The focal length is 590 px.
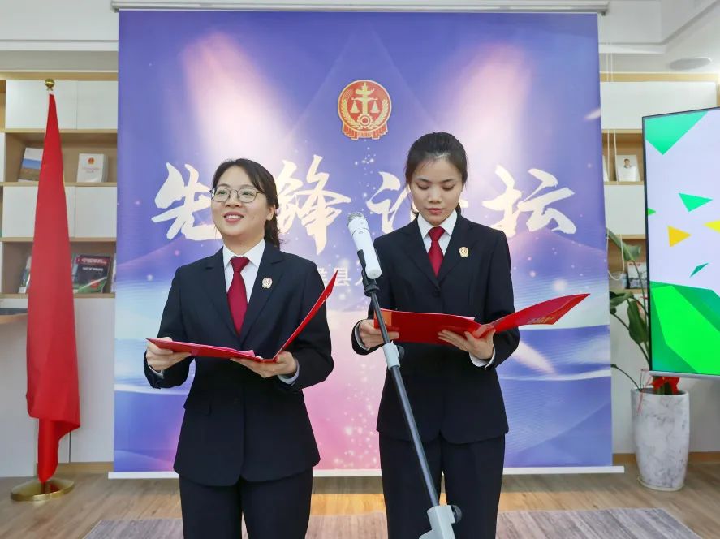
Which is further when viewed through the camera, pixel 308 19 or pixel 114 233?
pixel 114 233

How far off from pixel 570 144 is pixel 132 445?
2.74 metres

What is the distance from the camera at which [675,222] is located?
250cm

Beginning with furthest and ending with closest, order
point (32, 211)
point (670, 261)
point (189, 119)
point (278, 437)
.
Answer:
point (32, 211) > point (189, 119) > point (670, 261) > point (278, 437)

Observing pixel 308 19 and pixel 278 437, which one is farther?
pixel 308 19

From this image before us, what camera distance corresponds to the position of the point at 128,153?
3.01 m

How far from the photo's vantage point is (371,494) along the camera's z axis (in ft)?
10.5

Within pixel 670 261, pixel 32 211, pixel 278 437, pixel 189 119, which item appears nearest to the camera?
pixel 278 437

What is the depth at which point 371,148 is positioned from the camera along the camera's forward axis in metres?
3.06

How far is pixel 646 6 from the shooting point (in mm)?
3371

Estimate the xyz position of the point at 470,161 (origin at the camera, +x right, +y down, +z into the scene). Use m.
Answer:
(0.57, -0.56, 3.05)

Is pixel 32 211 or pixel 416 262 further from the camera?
pixel 32 211

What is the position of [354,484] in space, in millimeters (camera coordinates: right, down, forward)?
(-32, 1226, 3367)

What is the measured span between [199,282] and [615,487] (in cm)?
283

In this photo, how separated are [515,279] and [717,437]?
72.9 inches

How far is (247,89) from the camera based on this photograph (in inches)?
119

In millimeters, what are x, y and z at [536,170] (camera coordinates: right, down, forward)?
(920, -513, 3066)

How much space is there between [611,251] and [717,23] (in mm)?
1455

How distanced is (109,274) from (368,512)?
230 centimetres

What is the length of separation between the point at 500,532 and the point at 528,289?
1.18 meters

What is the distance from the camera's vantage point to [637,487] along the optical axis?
10.6ft

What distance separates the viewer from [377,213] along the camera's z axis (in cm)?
306

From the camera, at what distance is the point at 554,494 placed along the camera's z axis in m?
3.16
